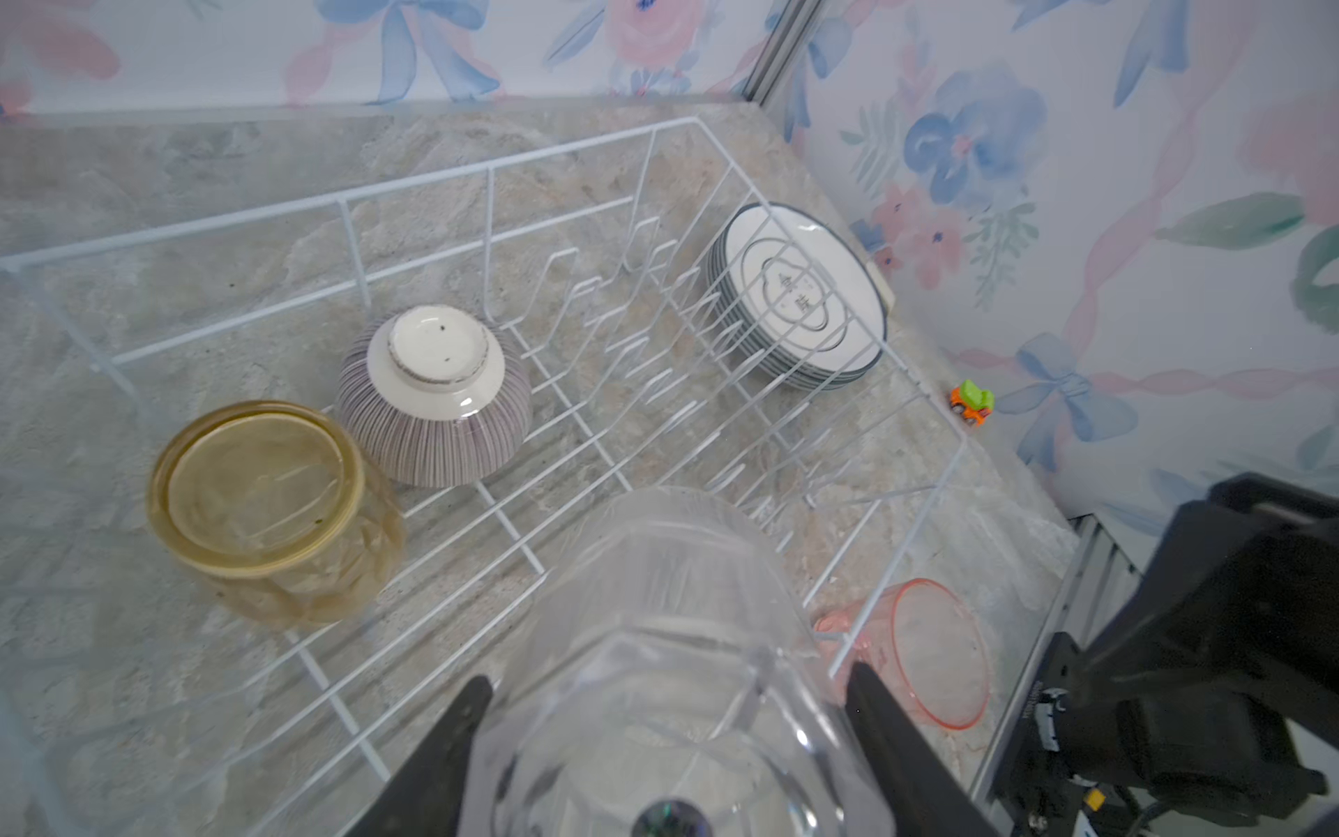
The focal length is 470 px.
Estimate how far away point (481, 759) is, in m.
0.07
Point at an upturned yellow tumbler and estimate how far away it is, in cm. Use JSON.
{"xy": [267, 508], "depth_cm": 17.2}
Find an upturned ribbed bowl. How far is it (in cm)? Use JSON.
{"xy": [434, 395], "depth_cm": 24.9}
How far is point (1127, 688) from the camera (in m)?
0.16
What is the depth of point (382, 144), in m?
0.39
